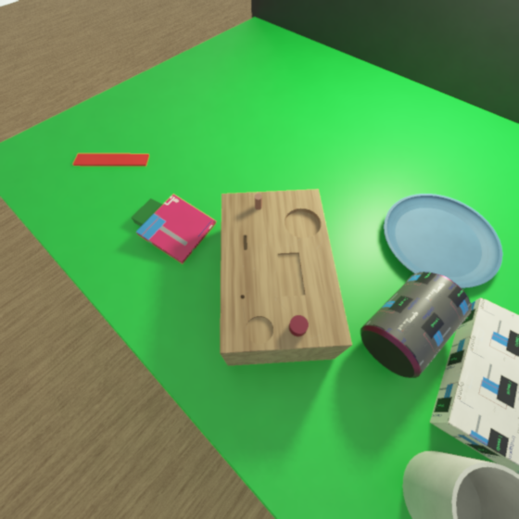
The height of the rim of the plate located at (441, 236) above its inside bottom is 0.011 m.
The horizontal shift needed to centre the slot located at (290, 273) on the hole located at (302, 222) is 0.074 m.
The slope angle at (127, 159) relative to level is 1°.
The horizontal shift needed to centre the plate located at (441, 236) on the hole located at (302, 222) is 0.219 m.
